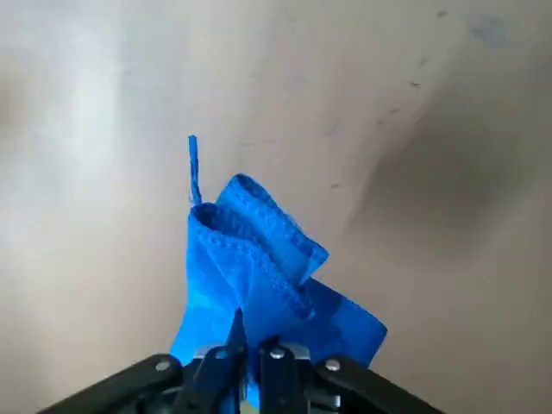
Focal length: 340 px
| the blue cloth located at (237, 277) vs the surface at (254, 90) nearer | The blue cloth located at (237, 277). |
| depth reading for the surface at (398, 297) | 40.1 cm. |
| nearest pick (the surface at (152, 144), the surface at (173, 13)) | The surface at (173, 13). |
